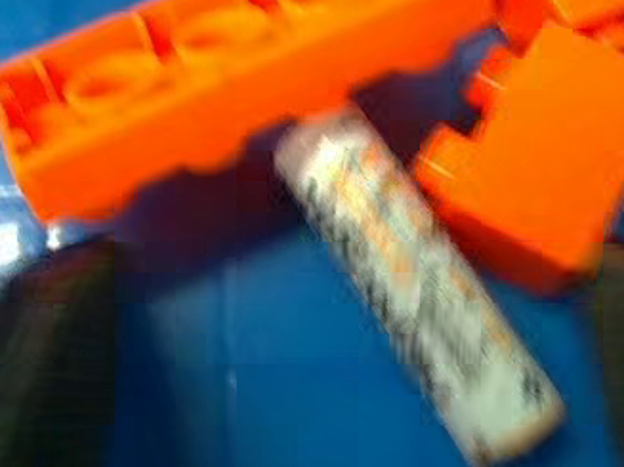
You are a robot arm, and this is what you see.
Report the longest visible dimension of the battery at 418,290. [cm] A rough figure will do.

At its longest, the battery at 418,290 measures roughly 5 centimeters.

